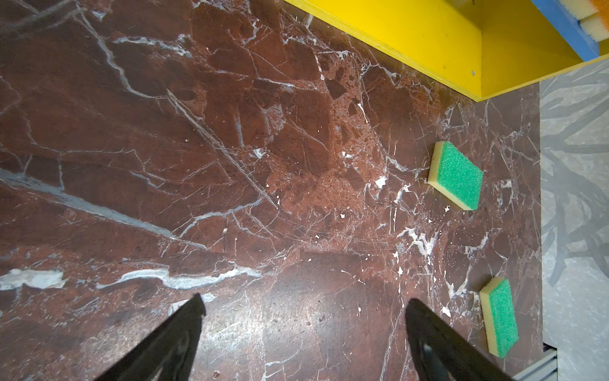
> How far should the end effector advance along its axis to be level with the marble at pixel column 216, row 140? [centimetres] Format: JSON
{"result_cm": 13.6}
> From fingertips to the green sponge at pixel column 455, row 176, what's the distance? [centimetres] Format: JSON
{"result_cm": 35.4}
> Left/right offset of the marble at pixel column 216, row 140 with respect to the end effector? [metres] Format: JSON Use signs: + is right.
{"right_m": -0.081}
